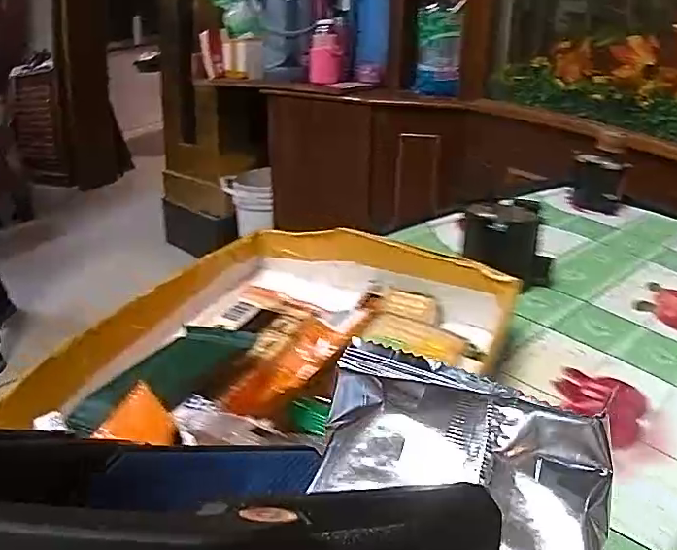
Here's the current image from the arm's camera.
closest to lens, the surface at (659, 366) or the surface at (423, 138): The surface at (659, 366).
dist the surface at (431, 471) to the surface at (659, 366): 11.6 in.
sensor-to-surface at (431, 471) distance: 4.5 in.
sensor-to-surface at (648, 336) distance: 14.8 in.
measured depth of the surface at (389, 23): 63.3 in.
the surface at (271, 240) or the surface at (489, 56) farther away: The surface at (489, 56).
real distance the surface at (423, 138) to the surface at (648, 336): 49.7 in.
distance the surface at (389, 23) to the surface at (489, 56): 12.3 in.
